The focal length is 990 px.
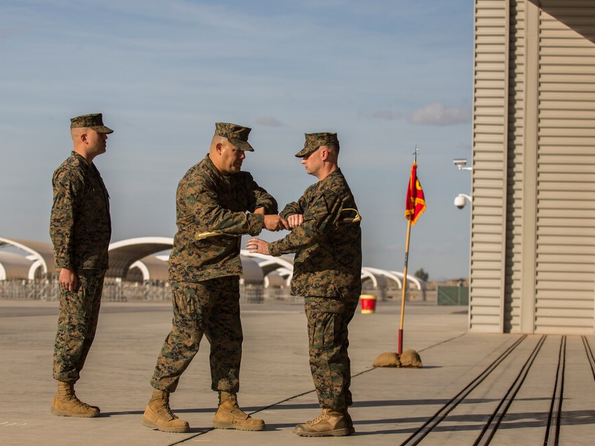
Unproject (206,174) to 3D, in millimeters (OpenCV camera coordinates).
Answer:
(-619, -329, 6721)

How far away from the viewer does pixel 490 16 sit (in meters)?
21.8

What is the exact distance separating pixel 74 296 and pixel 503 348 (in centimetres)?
1044

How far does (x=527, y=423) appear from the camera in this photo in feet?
24.1

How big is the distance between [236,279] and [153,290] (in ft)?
198

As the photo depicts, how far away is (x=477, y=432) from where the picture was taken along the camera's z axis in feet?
22.4

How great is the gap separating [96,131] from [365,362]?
6.92 m

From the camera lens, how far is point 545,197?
21311 millimetres

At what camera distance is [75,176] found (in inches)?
285

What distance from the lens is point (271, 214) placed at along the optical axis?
22.6 feet

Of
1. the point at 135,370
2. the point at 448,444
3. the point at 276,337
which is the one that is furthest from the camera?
the point at 276,337

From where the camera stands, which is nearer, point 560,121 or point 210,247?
point 210,247

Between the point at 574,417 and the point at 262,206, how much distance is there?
121 inches

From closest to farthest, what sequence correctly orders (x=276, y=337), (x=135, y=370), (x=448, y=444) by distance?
(x=448, y=444)
(x=135, y=370)
(x=276, y=337)

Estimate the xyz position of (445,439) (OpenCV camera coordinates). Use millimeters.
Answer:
(976, 1431, 6535)

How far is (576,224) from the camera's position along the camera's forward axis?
835 inches

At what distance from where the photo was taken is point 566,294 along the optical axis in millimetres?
21175

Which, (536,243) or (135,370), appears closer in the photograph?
(135,370)

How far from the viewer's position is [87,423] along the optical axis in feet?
22.7

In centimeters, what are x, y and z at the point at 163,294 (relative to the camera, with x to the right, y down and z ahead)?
(-892, 479, 6550)

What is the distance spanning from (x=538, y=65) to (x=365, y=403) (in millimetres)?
14654

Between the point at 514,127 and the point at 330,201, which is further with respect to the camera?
the point at 514,127

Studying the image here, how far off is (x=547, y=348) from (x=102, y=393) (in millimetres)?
9528
